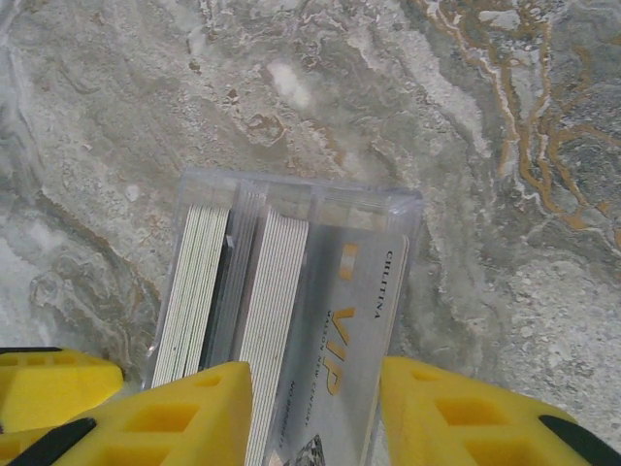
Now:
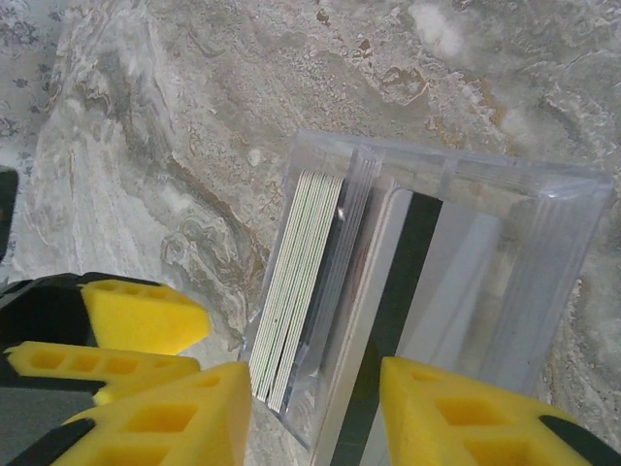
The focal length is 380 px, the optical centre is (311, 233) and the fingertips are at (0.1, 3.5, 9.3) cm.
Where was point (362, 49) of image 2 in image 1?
[230, 97]
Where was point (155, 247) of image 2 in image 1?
[22, 288]
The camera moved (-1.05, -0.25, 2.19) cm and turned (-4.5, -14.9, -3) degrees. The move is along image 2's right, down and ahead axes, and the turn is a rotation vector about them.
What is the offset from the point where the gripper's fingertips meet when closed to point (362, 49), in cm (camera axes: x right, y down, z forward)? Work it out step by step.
Same point in image 1: (230, 97)
Lens distortion: small
With the camera's turn undone = (230, 97) rotated by (4.5, 14.9, 3) degrees = (337, 64)
Parallax in x = 337 − 362 = -25 px
Pixels from centre = 337 − 311 = 26 px
Depth = (focal length × move right − pixels from centre × move ahead) ÷ parallax = (380 × (-1.05) − 26 × 2.19) ÷ (-25) = (-399 − 56.94) ÷ (-25) = -455.94 ÷ (-25) = 18.2 cm
Right of the camera = (x − centre x) × depth ÷ focal length = (362 − 311) × 18.2 ÷ 380 = 2.4 cm
Down from the camera = (y − centre y) × depth ÷ focal length = (49 − 233) × 18.2 ÷ 380 = -8.8 cm
From the fingertips = (right, down, depth) − fingertips = (2.4, -8.8, 18.2) − (0.1, 3.5, 9.3) = (2.3, -12.3, 8.9) cm
Would closing now pinch that exact spot? no
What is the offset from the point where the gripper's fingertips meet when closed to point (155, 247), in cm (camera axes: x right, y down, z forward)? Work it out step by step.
Same point in image 1: (22, 288)
Lens distortion: small
With the camera's turn undone = (22, 288) rotated by (4.5, 14.9, 3) degrees = (155, 242)
Parallax in y = 242 − 247 = -5 px, too small to triangulate
Depth by eye ≈ 28.2 cm
Right of the camera = (x − centre x) × depth ÷ focal length = (155 − 311) × 28.2 ÷ 380 = -11.6 cm
Down from the camera = (y − centre y) × depth ÷ focal length = (247 − 233) × 28.2 ÷ 380 = 1.0 cm
From the fingertips = (right, down, depth) − fingertips = (-11.6, 1.0, 28.2) − (0.1, 3.5, 9.3) = (-11.7, -2.5, 18.9) cm
Would closing now pinch that exact spot? no
